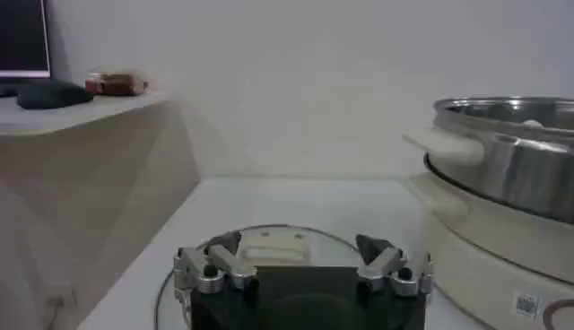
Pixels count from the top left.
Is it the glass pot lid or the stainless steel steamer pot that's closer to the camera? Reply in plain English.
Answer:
The stainless steel steamer pot is closer.
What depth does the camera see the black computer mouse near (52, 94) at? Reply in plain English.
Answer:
It's about 43.2 cm away.
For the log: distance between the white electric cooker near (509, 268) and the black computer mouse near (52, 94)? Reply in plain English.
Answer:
Straight line: 61.7 cm.
